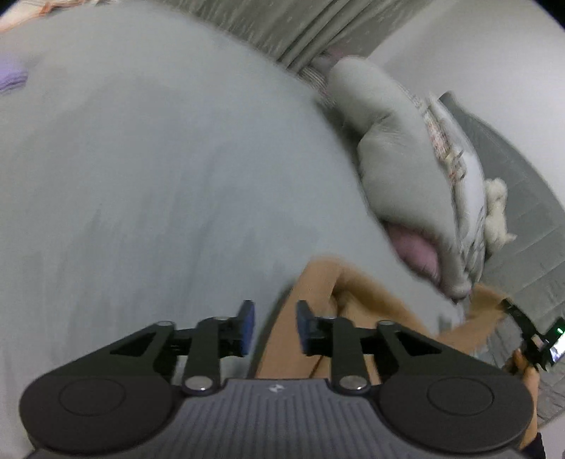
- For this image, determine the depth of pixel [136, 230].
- 21.0 cm
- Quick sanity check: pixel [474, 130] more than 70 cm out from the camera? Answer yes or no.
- yes
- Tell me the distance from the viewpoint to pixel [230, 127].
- 41.7 cm
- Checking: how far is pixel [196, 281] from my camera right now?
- 22.5 cm
